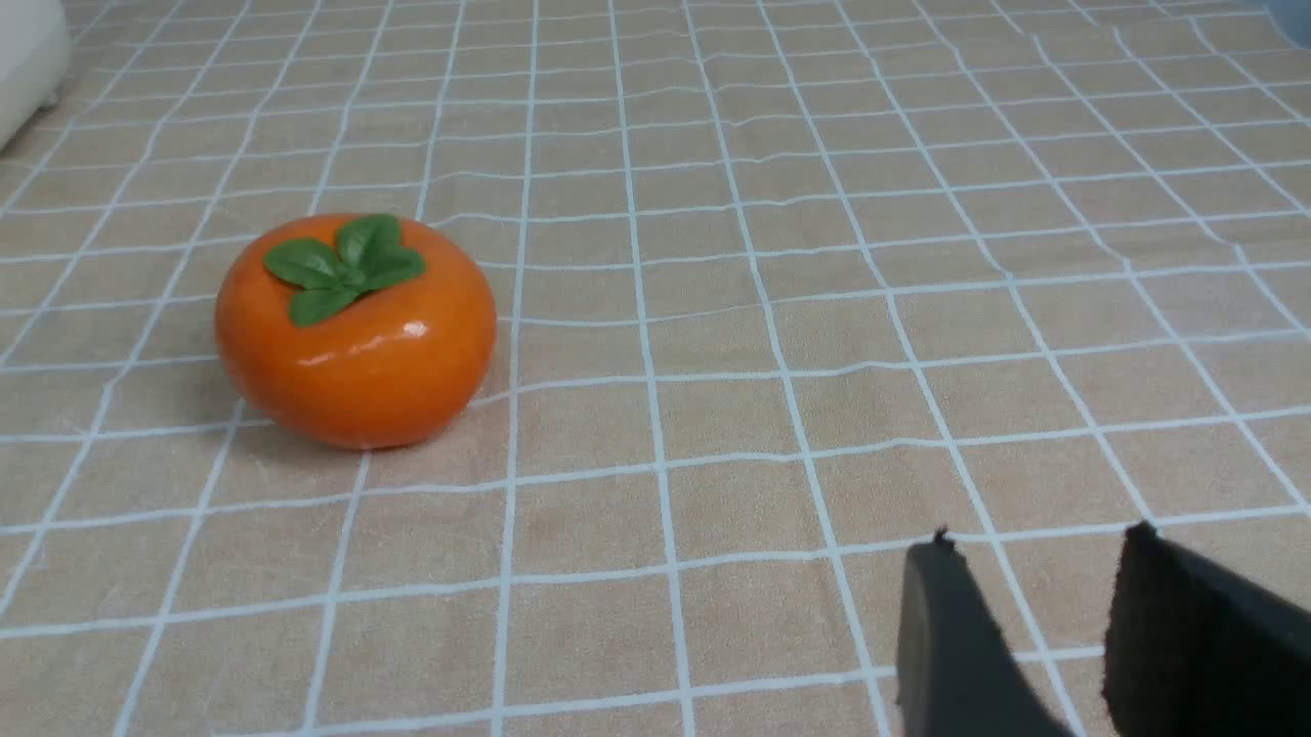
How wide does the persimmon at (353, 338) measure?
8.6 cm

